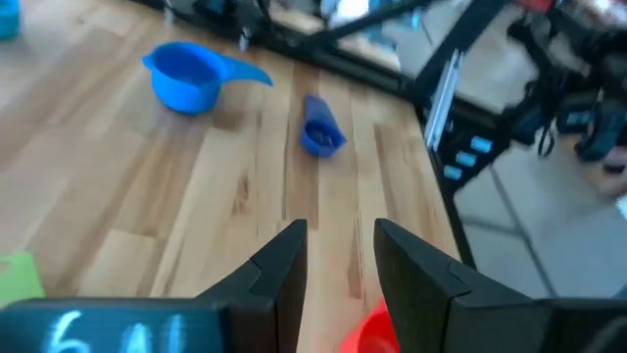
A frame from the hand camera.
Tell me the sideways distance I'd have to cover to line up with the blue cup @ 190,69. Use inches. Roughly is fine. Say it as you would aloud. Answer: six inches to the left
wrist cam: the red cup @ 370,338 above or below the jaws' center line, how far
Use inches. Roughly is fine. Say it as you would aloud. Answer: six inches down
What's the distance from my viewpoint to the blue cup @ 190,69? Use inches. Roughly is fine. Say it as you would aloud. Answer: fourteen inches
Along the viewing direction, how far away is the red cup @ 370,338? Use inches. Roughly is fine. Say it as you would aloud. Answer: ten inches
need to line the fingers up with the red cup @ 370,338, which way, left or right? Answer: right
